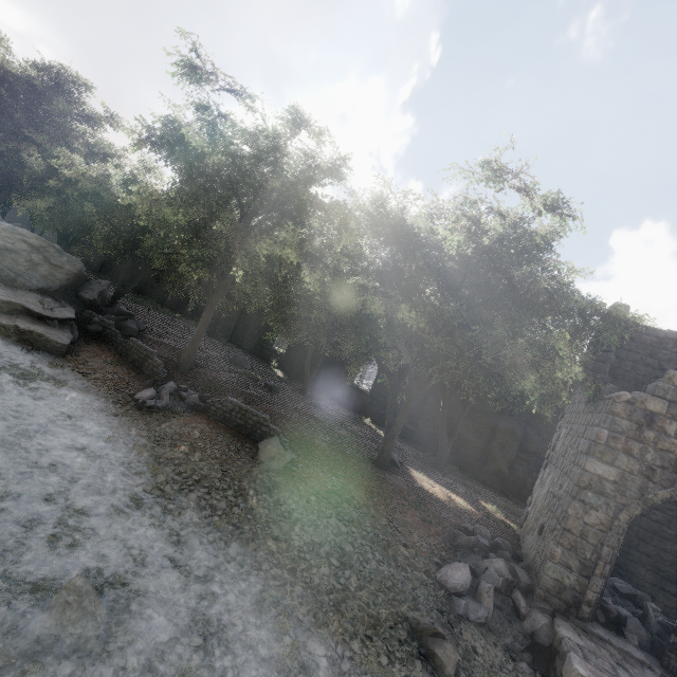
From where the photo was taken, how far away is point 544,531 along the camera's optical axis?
10.5 metres

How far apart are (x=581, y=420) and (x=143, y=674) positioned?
12.9 meters

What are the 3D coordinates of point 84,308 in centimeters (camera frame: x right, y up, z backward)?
(-1254, 149, -1669)

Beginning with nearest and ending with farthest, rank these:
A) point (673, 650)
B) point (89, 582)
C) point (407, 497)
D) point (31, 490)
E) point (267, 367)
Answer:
point (89, 582), point (31, 490), point (673, 650), point (407, 497), point (267, 367)

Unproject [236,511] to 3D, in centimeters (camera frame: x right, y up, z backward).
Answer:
(-261, -443, -866)

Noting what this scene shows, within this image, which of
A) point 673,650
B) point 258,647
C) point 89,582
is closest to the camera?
point 89,582

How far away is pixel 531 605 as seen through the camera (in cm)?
884

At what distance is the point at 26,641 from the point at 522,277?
549 inches

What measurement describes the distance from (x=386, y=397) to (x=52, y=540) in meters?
21.0

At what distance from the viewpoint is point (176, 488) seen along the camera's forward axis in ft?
28.6

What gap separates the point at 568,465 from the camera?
10711 mm

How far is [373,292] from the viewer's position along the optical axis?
41.4ft

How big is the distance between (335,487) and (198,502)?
440cm

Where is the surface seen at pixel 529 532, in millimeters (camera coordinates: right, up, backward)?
(6839, -6953, -12125)

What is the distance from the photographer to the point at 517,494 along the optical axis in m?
21.2

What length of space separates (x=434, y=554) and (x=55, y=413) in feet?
38.8

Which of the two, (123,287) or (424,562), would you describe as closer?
(424,562)

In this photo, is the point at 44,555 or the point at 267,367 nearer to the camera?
the point at 44,555

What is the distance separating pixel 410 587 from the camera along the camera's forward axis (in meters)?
8.52

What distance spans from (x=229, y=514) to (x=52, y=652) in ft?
12.7

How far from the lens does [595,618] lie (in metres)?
8.85

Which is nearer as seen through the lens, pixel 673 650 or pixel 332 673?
pixel 332 673

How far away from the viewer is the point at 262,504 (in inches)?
366
